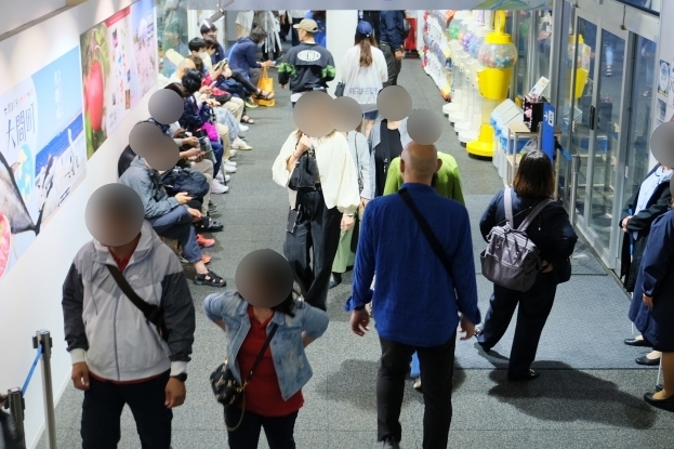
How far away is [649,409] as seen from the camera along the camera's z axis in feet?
19.2

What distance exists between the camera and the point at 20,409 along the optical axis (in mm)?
4058

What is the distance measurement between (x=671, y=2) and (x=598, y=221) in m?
2.43

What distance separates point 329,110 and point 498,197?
1318 mm

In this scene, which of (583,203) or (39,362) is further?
(583,203)

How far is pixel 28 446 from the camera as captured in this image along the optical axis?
5.27 metres

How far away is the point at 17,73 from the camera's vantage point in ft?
17.1

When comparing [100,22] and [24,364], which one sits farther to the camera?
[100,22]

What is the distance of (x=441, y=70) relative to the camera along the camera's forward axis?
15391 mm

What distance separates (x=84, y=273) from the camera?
13.7 feet

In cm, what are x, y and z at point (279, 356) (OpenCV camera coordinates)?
(-23, 53, 410)

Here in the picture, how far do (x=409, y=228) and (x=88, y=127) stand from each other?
10.4 ft

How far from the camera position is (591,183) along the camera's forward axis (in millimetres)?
8500

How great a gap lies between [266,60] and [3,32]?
10.8 meters

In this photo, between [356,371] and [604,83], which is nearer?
[356,371]

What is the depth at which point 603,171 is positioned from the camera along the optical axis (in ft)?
27.3

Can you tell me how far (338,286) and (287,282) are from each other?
150 inches

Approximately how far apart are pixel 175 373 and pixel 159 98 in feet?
13.4

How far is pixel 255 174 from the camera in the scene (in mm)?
10948

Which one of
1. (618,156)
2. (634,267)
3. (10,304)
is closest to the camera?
(10,304)

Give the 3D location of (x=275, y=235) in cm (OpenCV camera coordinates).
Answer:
(-54, 9, 896)

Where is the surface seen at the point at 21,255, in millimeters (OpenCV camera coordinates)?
(-1624, 161, 5252)

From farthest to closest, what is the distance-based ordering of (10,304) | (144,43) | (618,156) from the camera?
(144,43) → (618,156) → (10,304)
